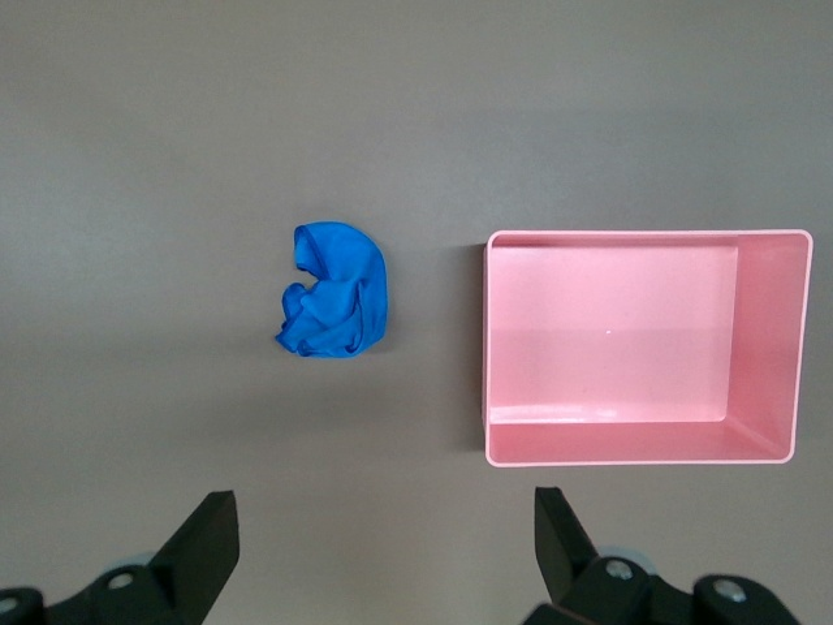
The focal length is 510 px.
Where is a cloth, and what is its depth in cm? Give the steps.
Pixel: (336, 318)
Edges: (327, 356), (348, 226)
Size in pixels = sqrt((348 - 327)^2 + (356 - 226)^2) = 132 px
Real size ≈ 15.1 cm
Distance = focal length * real size / size in pixels = 510 * 15.1 / 132 = 58.3 cm
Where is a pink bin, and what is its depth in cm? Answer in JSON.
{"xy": [641, 348], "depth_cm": 60.7}
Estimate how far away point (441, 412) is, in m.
0.620
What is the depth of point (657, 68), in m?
0.564
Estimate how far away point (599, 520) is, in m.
0.637
